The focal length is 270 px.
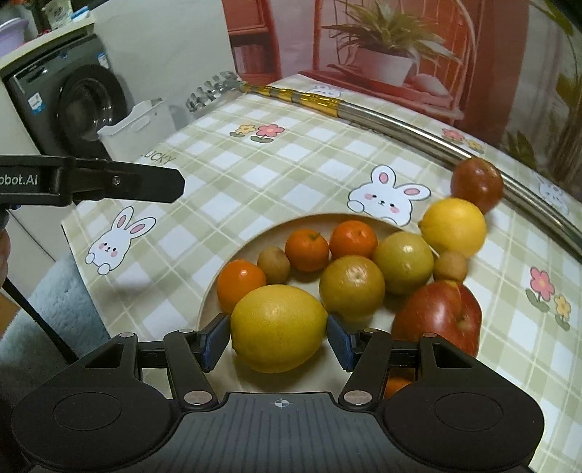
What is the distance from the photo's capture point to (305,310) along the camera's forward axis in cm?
13.2

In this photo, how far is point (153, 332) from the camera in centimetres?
21.3

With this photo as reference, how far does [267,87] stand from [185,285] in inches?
16.49

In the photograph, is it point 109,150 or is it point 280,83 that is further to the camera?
point 109,150

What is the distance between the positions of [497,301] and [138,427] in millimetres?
271

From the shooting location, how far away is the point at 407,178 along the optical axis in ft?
0.957

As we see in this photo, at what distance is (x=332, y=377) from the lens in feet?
0.574

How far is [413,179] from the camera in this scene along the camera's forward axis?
0.290 meters

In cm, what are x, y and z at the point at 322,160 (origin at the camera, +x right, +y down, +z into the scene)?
(5.2, -11.8, 32.3)

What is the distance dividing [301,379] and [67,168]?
0.213m

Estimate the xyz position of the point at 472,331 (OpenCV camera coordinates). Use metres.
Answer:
(0.117, 0.046, 0.132)

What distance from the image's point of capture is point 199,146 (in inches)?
14.91

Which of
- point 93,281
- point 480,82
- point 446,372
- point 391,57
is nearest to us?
point 446,372

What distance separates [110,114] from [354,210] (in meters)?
1.370

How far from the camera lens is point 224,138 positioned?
38.2 cm

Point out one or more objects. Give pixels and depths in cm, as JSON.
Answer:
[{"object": "small brown fruit", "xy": [274, 265], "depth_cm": 20.5}, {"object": "red apple", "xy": [440, 315], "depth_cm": 13.4}, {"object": "tabletop", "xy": [298, 164], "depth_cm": 32.3}, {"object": "long metal pole", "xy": [418, 133], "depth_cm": 30.9}, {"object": "dark red fruit", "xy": [477, 184], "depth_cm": 21.5}, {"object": "large lemon", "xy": [278, 328], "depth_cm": 12.5}]

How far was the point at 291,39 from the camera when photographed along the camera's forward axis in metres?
0.589

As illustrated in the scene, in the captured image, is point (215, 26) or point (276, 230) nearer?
point (276, 230)
